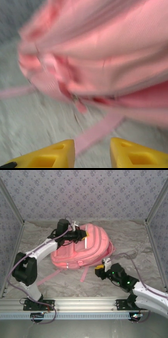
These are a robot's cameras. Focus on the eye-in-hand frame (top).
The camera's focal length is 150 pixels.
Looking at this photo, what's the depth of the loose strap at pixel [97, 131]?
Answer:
9.4 inches
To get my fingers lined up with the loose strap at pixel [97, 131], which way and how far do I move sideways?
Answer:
Right by 0.4 inches
